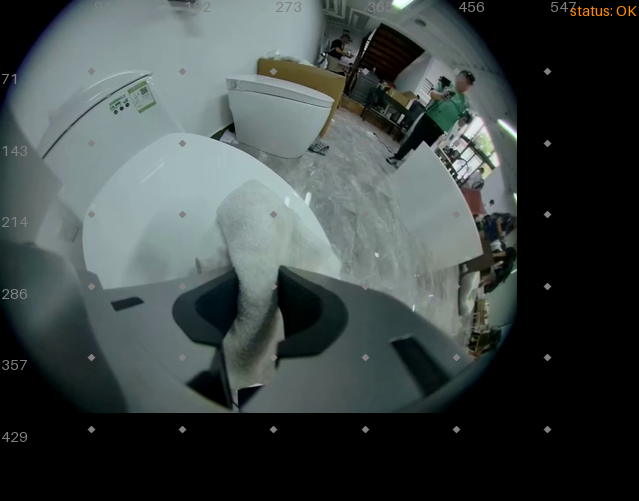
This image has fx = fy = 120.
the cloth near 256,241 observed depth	100 mm
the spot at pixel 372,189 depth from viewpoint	850 mm
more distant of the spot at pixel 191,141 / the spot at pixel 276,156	the spot at pixel 276,156
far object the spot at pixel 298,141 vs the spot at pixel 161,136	the spot at pixel 298,141
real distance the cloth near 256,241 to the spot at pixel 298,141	835 mm
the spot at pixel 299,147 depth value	796 mm
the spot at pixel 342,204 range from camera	737 mm
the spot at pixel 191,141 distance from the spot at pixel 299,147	774 mm
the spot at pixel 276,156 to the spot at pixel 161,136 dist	783 mm
